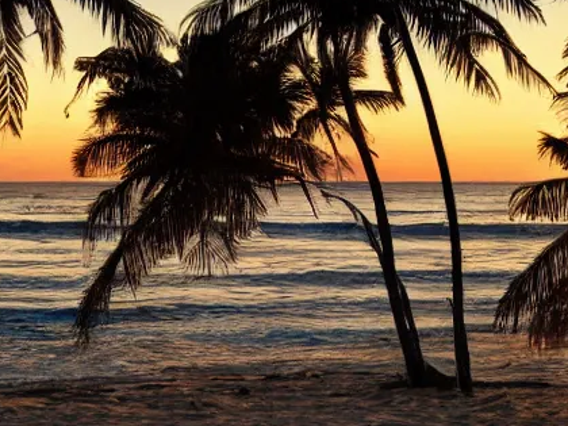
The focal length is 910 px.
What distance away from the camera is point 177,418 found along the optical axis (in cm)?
1139

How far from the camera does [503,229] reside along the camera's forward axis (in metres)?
60.1

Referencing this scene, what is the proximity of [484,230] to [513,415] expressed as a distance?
1956 inches

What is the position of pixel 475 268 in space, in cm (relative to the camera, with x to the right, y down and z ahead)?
(863, 250, 4093)

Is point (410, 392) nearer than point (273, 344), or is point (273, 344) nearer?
point (410, 392)

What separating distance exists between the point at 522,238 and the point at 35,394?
45444 millimetres

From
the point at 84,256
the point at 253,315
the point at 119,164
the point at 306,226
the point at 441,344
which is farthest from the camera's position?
the point at 306,226

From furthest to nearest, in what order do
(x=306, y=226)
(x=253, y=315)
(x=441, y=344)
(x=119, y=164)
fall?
(x=306, y=226) → (x=253, y=315) → (x=441, y=344) → (x=119, y=164)

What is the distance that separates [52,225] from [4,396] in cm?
4853

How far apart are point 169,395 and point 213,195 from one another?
3070 mm

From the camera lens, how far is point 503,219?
222 ft

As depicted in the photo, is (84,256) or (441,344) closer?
(441,344)

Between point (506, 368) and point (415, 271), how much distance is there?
22128mm

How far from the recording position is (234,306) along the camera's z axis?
29.3 meters

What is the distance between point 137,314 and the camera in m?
27.7

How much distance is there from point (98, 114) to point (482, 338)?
39.3 feet

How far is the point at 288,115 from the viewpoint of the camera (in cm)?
1446

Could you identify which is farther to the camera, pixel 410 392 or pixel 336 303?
pixel 336 303

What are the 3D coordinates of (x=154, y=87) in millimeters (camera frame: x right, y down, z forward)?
(-2053, -2004, 14525)

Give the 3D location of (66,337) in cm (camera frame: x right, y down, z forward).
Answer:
(-554, 318, 2349)

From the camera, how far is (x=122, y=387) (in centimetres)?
1479

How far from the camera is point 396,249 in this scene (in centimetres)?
4991

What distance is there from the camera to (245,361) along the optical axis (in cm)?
2010
